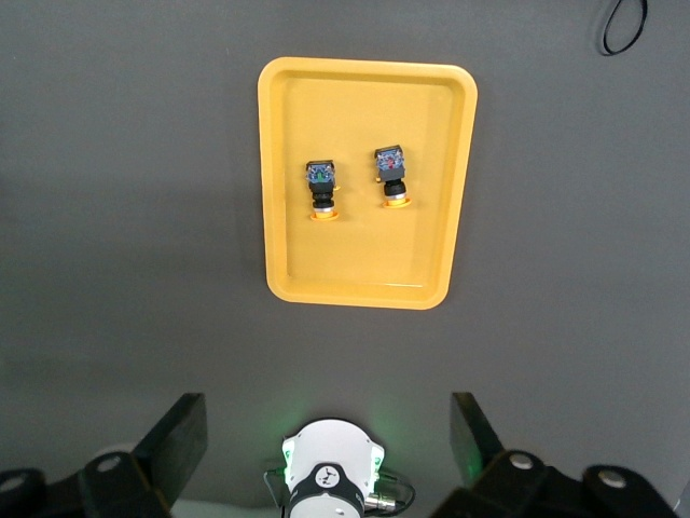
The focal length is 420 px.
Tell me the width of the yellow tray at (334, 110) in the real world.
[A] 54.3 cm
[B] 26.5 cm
B

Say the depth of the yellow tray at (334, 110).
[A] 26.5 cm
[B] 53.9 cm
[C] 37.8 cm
B

